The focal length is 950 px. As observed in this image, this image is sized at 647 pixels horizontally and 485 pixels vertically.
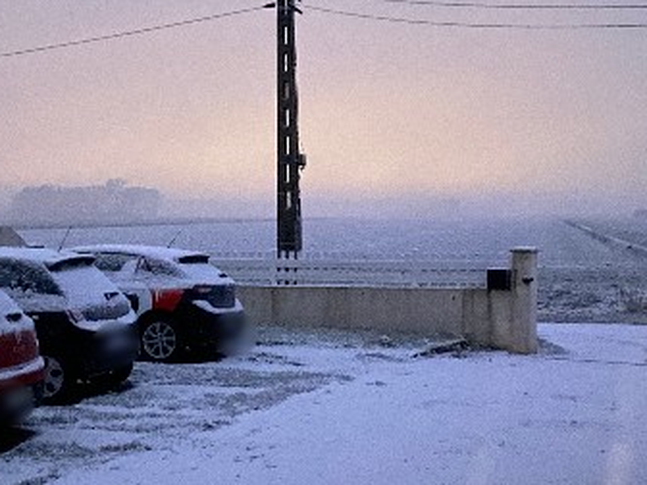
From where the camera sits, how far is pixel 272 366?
12.7 m

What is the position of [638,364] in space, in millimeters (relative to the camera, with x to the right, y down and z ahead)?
(4325, 1688, 13331)

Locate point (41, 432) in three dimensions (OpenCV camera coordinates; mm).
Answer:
(-2544, 1710, 8398)

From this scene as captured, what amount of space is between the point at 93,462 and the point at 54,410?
2204mm

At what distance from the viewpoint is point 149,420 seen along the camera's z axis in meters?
8.94

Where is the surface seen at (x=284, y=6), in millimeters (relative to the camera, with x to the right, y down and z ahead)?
(-743, -4379, 17690)

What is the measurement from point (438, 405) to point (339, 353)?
418 centimetres

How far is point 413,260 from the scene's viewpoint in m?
16.1

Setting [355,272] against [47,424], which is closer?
[47,424]

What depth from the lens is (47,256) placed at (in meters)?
10.0

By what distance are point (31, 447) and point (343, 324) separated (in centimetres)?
878

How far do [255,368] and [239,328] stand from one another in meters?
1.15

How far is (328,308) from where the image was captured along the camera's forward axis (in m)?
16.2

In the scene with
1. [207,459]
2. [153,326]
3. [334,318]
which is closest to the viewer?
[207,459]

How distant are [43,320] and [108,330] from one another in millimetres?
693

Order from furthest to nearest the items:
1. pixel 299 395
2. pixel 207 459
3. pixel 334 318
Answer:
pixel 334 318, pixel 299 395, pixel 207 459

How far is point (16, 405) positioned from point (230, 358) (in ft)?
19.0

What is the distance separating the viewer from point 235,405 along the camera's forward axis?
9818 mm

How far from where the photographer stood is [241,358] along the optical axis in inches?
522

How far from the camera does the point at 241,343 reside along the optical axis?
13657 millimetres

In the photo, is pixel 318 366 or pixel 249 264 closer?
pixel 318 366

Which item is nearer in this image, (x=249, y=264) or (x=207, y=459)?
(x=207, y=459)

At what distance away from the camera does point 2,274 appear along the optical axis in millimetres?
9867
